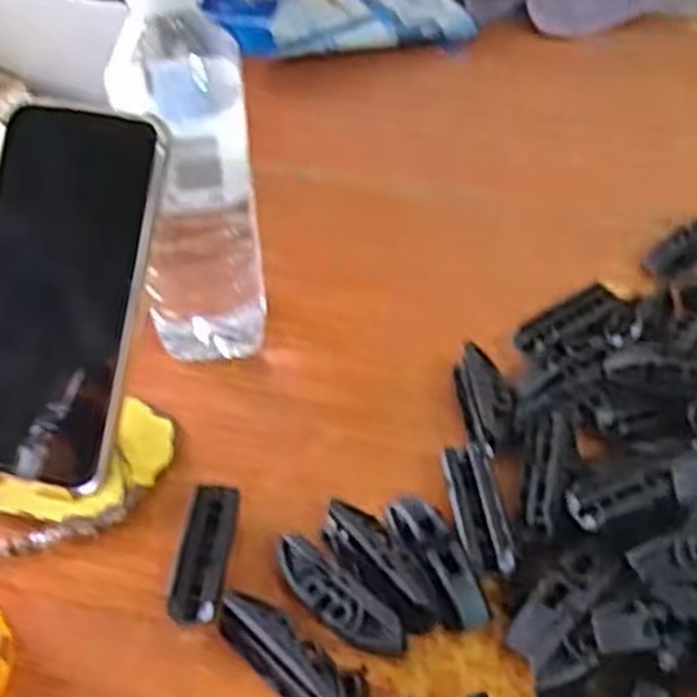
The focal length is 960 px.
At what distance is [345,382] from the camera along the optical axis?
0.514 m

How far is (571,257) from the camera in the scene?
1.996 ft

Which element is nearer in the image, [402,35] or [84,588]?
[84,588]

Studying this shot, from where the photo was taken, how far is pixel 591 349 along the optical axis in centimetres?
50.0

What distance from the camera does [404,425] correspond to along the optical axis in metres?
0.493

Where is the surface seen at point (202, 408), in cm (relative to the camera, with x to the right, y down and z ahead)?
(-7.7, 3.2, 50.1)

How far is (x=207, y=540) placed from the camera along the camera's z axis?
16.72 inches

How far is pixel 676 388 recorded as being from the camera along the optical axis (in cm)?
47.0

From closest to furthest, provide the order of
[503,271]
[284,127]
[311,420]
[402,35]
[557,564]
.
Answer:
[557,564], [311,420], [503,271], [284,127], [402,35]

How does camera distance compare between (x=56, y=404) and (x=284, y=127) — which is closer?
(x=56, y=404)

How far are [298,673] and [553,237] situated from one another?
1.148ft

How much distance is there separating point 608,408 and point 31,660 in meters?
0.291

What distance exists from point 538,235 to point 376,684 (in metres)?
0.334

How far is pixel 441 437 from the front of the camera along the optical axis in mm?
487

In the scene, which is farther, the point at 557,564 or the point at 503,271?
the point at 503,271

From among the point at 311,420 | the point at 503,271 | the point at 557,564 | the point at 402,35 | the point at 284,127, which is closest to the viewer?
the point at 557,564

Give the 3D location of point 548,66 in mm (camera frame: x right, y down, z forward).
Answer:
(158, -222, 768)

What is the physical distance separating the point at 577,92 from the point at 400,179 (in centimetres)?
18.1

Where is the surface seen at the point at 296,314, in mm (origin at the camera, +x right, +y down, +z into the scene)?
(-30, -20, 553)

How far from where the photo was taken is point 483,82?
2.480 ft

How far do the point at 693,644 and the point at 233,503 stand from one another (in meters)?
0.201

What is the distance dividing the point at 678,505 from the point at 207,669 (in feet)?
0.679

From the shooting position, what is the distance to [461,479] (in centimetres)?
44.4
